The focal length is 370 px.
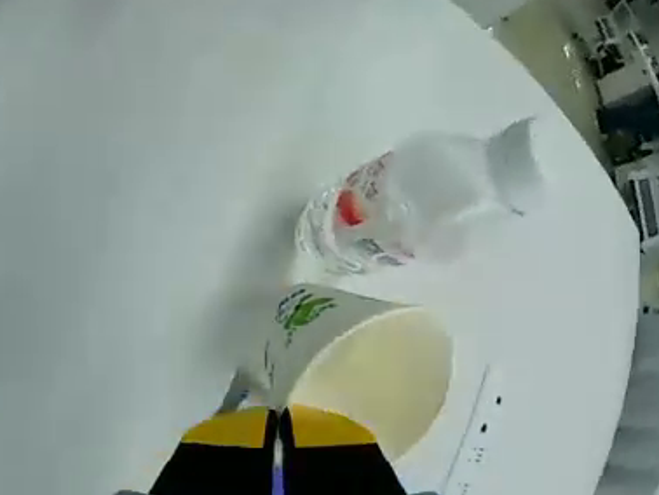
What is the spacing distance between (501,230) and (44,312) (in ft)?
1.34

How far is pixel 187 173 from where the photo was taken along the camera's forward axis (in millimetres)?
223

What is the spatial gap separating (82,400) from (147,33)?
0.866 feet

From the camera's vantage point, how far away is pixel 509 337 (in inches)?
13.94

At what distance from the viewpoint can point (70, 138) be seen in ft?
0.61

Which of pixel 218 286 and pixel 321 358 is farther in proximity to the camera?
pixel 218 286

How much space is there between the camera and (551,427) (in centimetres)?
39.6

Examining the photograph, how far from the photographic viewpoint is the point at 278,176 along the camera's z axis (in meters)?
0.25

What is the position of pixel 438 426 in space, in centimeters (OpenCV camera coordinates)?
(10.3, 15.9, 29.3)

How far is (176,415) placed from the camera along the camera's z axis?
0.20 m

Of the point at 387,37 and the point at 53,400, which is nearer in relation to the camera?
the point at 53,400

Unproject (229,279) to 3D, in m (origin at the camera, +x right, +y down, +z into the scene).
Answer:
(-0.063, 0.021, 0.227)

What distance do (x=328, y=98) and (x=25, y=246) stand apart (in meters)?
0.25

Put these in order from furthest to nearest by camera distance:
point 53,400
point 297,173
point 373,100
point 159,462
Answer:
point 373,100, point 297,173, point 159,462, point 53,400

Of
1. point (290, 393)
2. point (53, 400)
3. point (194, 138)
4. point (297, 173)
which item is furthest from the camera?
point (297, 173)

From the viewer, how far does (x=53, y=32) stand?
182mm

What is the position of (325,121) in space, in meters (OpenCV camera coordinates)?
(-0.001, -0.100, 0.279)

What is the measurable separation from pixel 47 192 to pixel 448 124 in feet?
1.17

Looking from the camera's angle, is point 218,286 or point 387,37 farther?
point 387,37

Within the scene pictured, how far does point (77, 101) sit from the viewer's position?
0.19 m

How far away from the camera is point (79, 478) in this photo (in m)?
0.16

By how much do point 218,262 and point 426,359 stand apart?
14.6 centimetres

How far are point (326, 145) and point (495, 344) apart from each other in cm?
25.6
